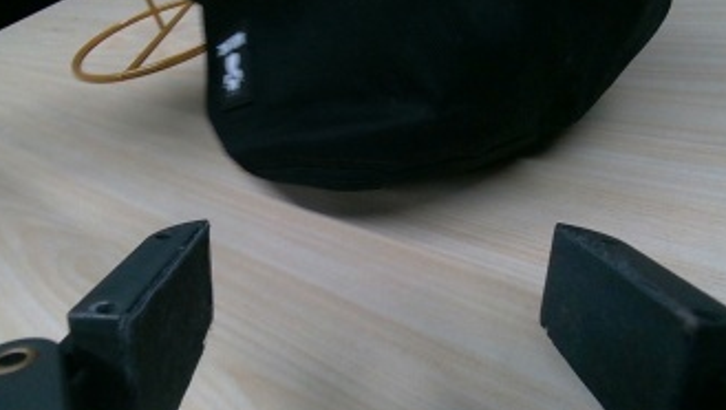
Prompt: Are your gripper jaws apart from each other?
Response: Yes, there is an open gap between my jaws.

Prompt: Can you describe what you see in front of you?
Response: I see a black fabric item with a small white marking, resting on a light wood-grain surface. Part of a yellowish-brown ring-shaped object is visible behind it at the upper left. My two dark gripper jaws are open in the foreground.

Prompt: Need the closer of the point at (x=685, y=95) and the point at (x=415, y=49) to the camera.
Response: point at (x=415, y=49)

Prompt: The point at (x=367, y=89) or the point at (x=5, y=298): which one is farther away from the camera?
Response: point at (x=5, y=298)

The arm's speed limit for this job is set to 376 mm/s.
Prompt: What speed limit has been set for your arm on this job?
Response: My arm's speed limit is set to 376 mm/s.

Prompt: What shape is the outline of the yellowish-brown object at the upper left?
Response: Its outline looks rounded, like a ring or an oval.

